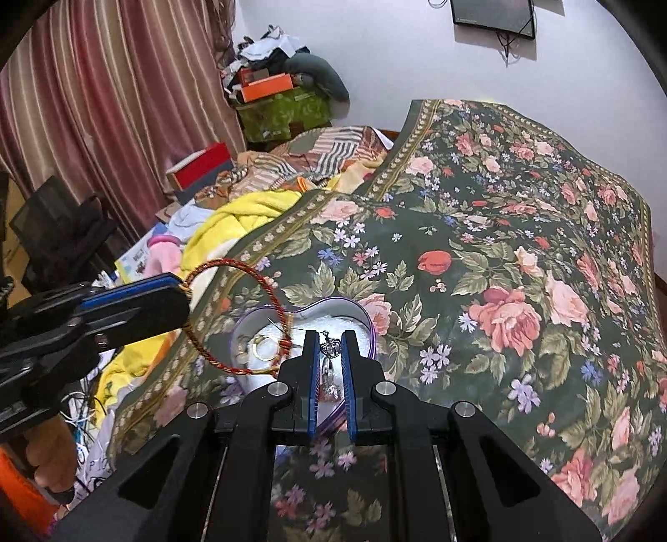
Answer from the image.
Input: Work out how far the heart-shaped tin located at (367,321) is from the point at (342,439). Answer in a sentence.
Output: They're about 82 millimetres apart.
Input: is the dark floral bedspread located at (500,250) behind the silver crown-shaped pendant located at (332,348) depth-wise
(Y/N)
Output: Y.
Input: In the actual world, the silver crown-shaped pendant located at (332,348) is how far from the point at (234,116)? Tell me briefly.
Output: ~1736 millimetres
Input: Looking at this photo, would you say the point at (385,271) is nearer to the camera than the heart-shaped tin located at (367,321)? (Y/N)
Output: N.
